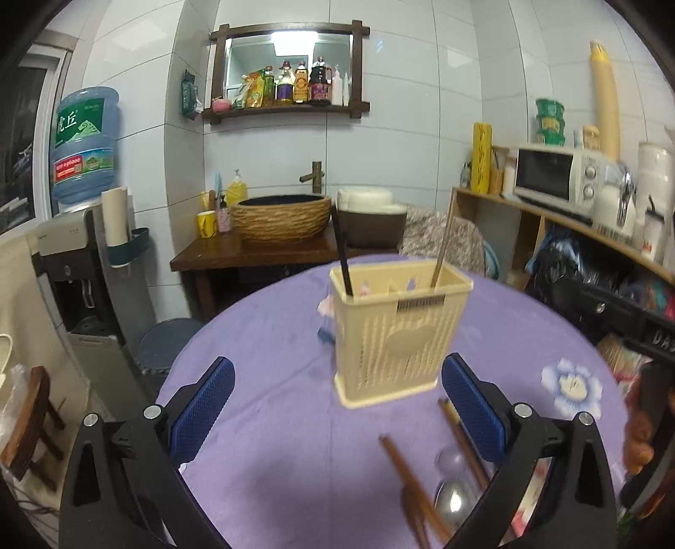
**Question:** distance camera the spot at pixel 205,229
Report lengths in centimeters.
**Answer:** approximately 99.3 centimeters

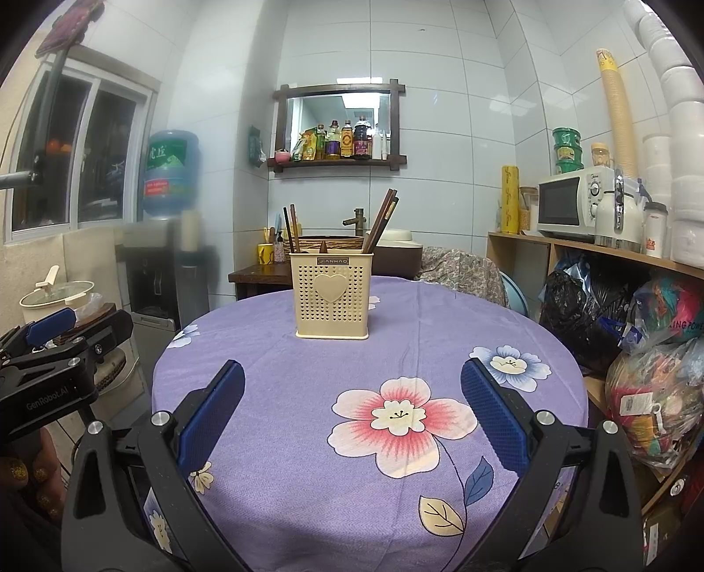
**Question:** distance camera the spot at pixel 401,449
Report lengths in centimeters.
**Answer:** approximately 22.6 centimeters

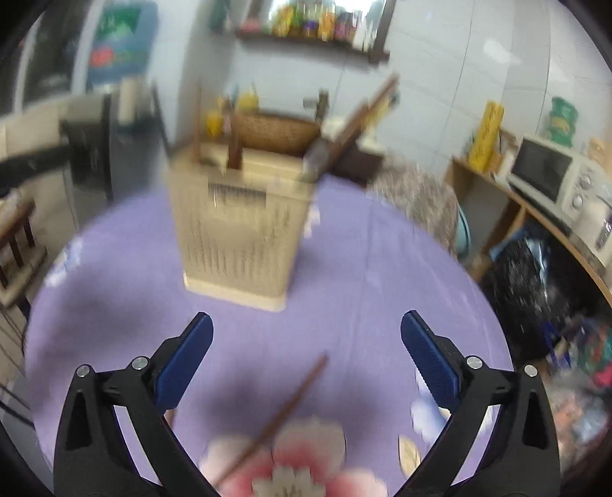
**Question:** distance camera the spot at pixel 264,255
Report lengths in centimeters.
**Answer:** approximately 22.9 centimeters

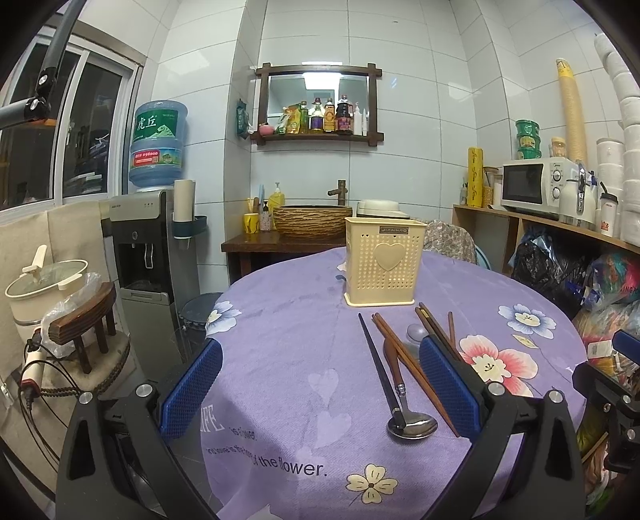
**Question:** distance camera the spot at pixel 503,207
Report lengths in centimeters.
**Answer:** approximately 101.9 centimeters

